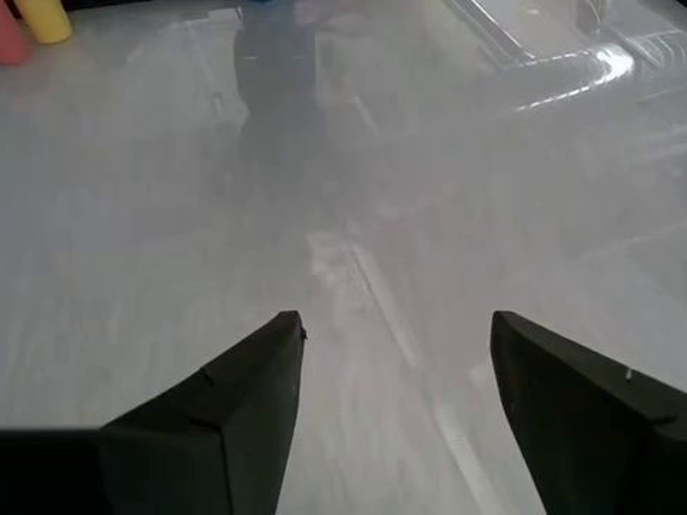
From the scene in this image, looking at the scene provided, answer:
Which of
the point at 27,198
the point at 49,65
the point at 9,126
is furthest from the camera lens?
the point at 49,65

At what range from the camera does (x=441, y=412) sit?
0.695ft

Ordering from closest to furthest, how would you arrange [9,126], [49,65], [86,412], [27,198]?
[86,412] < [27,198] < [9,126] < [49,65]

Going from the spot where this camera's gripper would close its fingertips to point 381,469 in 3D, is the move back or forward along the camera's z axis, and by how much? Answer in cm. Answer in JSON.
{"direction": "forward", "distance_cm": 8.8}

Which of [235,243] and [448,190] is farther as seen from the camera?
[448,190]

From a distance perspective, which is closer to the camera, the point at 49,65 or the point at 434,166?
the point at 434,166

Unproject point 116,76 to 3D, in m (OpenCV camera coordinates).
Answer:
(-0.172, -0.137, 0.350)

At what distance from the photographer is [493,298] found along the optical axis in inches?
9.73

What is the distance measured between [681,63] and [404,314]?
347 mm

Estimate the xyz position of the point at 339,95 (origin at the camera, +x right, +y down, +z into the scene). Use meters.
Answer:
(-0.003, -0.121, 0.344)

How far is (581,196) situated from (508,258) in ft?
0.24

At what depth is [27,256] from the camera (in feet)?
0.84

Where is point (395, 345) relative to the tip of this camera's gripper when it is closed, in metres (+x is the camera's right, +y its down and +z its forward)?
(0.014, 0.026, 0.121)

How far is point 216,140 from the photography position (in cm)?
31.1

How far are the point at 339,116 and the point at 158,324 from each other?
0.19 m

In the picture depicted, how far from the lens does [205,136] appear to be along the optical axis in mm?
314

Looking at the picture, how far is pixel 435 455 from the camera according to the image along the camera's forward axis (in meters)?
0.20

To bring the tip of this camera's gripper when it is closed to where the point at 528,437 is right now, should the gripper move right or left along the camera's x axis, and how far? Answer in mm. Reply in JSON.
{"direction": "right", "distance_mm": 23}

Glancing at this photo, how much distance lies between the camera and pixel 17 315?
23.4 centimetres

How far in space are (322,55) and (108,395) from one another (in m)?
0.29

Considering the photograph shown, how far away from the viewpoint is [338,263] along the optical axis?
257 mm

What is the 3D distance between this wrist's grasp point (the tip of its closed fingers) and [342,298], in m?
0.14

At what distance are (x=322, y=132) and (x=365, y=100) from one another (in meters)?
0.05

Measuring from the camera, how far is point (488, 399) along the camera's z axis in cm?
21.6

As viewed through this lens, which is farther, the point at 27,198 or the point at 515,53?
the point at 515,53

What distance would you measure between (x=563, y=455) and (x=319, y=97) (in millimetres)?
309

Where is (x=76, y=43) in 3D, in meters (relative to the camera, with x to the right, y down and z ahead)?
(-0.216, -0.173, 0.373)
